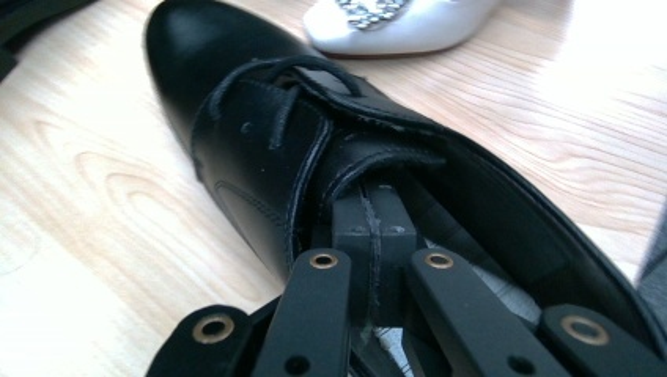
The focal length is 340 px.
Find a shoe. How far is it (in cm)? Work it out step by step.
Position in the image: (430, 25)
Edge pixels: (305, 28), (479, 28)
Apparent span = 479 - 305 = 174 px
True span ≈ 10.8 cm
Depth = focal length * true span / apparent span = 340 * 10.8 / 174 = 21.1 cm
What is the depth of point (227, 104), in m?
0.138
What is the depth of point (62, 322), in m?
0.183
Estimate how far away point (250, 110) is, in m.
0.125
